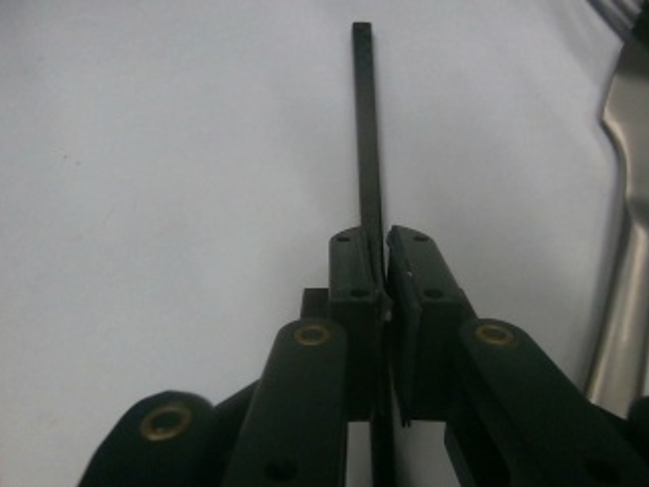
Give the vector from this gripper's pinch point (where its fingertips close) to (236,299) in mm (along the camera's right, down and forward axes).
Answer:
(-34, 8, 0)

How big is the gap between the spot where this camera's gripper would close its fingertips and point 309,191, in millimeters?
27

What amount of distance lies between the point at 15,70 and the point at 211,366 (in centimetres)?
11.8

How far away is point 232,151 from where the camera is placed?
12.7 centimetres

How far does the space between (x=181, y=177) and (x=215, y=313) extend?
41mm

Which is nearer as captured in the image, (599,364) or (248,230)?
(599,364)

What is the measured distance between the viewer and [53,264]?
11.9 centimetres

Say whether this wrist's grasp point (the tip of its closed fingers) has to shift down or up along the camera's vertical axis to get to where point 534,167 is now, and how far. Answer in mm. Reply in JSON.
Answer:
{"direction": "up", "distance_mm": 27}

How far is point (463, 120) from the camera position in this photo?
4.93 inches

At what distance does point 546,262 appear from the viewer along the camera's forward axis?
10.9cm

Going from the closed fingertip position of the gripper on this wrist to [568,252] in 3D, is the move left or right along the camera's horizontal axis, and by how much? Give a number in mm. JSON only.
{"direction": "right", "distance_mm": 51}

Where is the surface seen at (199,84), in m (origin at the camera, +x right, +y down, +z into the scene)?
(-0.038, -0.049, 0.136)

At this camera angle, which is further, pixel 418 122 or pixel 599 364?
pixel 418 122

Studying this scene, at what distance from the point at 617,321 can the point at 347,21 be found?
4.54 inches

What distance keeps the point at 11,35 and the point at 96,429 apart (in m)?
0.132

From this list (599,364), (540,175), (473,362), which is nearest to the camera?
(473,362)

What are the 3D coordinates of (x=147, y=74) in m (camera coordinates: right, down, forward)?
(-0.056, -0.053, 0.139)

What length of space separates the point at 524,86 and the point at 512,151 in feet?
0.075

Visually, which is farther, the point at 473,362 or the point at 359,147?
the point at 359,147

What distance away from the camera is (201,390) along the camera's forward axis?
0.105 metres

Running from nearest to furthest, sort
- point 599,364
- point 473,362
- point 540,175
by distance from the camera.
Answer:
point 473,362 < point 599,364 < point 540,175

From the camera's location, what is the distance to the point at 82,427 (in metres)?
0.105

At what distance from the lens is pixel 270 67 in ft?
0.448

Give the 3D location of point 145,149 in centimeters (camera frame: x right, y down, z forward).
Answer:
(-5.2, -2.8, 12.9)

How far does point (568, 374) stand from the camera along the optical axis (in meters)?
0.099

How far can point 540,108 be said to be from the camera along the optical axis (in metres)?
0.125

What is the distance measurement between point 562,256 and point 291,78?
0.092 meters
